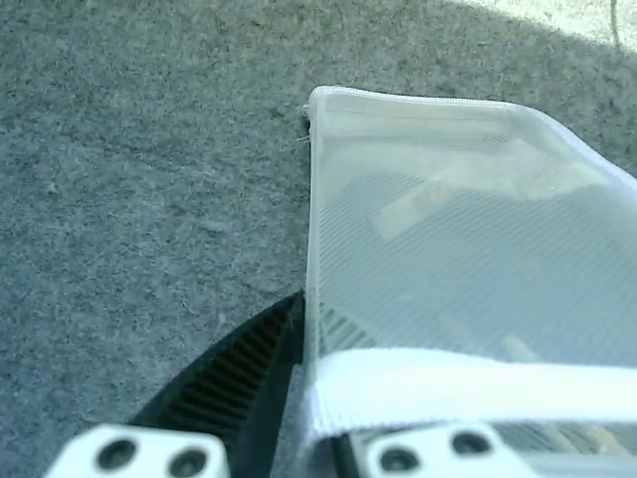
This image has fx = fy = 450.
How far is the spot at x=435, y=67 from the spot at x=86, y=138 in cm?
20.7 centimeters
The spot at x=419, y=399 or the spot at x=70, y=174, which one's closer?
The spot at x=419, y=399
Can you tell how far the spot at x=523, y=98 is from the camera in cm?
26.3 centimeters
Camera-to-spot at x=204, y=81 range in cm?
26.2 centimeters
